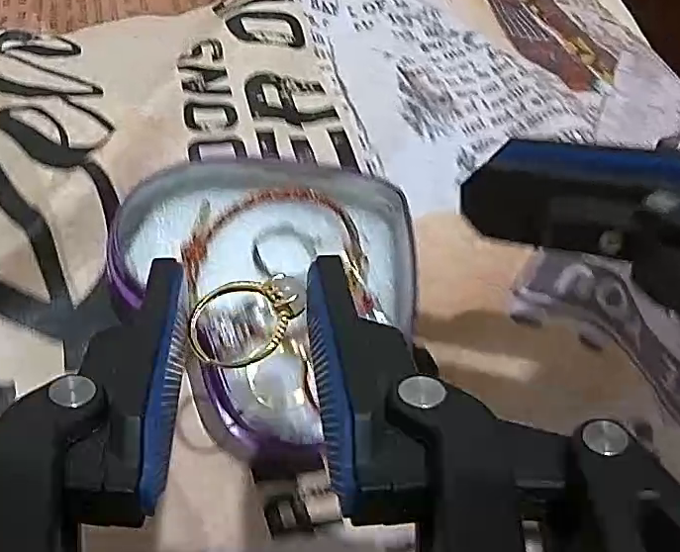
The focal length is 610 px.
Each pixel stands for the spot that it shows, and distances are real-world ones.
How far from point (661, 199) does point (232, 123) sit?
0.580 ft

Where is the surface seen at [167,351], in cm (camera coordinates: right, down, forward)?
(-2.7, 1.3, 9.5)

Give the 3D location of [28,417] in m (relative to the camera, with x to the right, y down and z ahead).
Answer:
(-0.041, 0.022, 0.074)

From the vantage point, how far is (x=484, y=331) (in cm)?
21.2

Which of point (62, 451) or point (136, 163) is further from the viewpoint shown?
point (136, 163)

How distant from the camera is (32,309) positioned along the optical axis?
0.180 metres

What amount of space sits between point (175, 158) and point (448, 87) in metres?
0.143

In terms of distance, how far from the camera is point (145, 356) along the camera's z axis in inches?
3.61

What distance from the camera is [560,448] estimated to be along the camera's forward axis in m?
0.081

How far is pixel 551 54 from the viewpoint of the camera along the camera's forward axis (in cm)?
37.1

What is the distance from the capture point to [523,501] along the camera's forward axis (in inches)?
3.03

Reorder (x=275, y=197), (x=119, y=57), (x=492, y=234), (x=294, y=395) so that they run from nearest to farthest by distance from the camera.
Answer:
(x=492, y=234)
(x=294, y=395)
(x=275, y=197)
(x=119, y=57)

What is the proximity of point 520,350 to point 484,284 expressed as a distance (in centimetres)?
3.5

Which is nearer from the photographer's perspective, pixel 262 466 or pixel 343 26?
pixel 262 466

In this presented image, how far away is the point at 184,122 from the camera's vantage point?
0.760 feet

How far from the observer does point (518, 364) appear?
19.7 cm

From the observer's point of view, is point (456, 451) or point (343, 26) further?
point (343, 26)

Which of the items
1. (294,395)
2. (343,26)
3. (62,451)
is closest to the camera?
(62,451)

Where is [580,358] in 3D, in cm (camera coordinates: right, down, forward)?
(8.0, 3.1, 19.2)

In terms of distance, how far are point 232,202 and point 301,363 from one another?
0.196 ft

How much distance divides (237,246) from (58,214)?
2.49 inches

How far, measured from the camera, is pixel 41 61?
264 millimetres

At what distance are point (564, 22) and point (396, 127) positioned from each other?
11.08 inches
